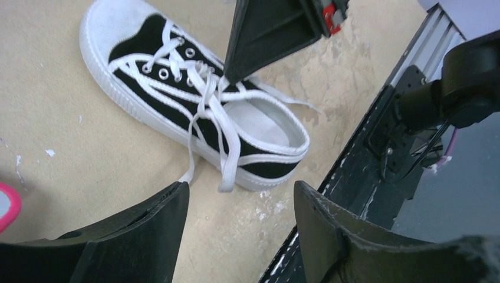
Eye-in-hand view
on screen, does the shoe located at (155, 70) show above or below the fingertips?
The shoe located at (155, 70) appears above the fingertips in the picture.

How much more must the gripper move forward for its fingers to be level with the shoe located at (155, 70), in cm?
About 11.6cm.

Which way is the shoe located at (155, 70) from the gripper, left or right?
That's left.

